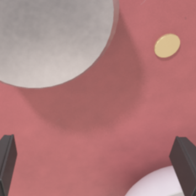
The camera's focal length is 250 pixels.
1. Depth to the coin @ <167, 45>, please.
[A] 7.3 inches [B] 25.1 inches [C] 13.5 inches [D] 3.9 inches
[A] 7.3 inches
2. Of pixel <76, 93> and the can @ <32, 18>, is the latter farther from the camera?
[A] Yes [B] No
[B] No
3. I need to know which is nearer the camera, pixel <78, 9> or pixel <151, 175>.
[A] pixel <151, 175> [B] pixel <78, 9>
[B] pixel <78, 9>
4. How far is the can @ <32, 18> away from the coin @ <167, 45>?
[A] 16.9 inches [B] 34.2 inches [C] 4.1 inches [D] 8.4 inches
[C] 4.1 inches
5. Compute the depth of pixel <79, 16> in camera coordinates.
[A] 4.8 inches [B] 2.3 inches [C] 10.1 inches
[A] 4.8 inches
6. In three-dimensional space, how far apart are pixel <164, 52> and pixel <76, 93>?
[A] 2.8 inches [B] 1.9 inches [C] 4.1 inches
[A] 2.8 inches
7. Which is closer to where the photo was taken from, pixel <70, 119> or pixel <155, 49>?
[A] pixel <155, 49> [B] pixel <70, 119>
[A] pixel <155, 49>
